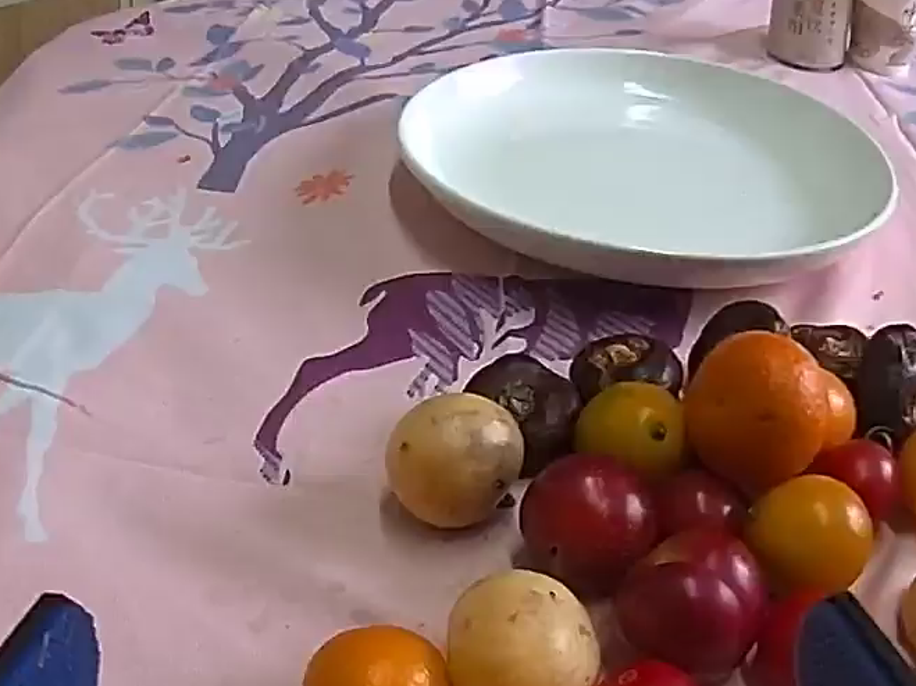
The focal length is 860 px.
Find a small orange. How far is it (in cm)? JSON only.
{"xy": [754, 407], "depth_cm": 23.2}
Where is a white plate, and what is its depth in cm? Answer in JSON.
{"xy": [615, 163], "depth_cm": 45.0}
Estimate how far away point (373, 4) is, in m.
0.709
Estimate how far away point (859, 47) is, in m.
0.597
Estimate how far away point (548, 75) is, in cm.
50.4
